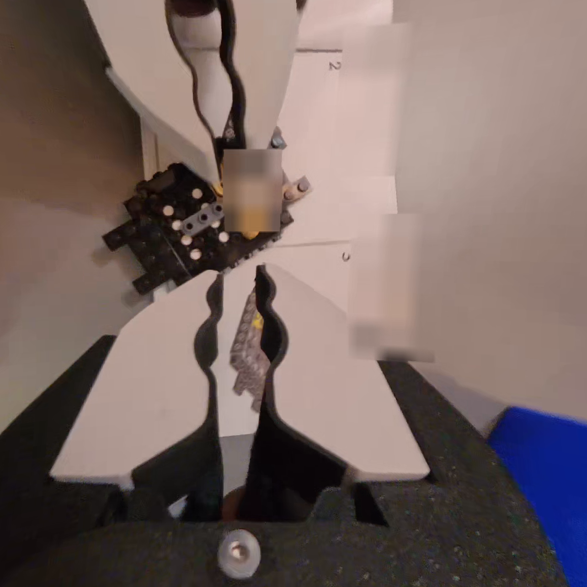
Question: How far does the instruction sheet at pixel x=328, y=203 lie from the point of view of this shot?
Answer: ~195 millimetres

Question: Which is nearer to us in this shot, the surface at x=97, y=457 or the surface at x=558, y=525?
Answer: The surface at x=97, y=457

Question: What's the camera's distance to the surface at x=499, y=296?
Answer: ~221 millimetres

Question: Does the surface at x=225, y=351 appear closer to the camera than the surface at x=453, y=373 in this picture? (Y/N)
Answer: Y

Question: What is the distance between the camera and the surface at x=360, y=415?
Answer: ~75 millimetres

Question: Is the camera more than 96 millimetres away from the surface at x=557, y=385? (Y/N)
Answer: Y

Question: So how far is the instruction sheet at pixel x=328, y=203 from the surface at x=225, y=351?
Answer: ~93 millimetres

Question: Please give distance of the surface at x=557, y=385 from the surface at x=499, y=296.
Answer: ~62 millimetres

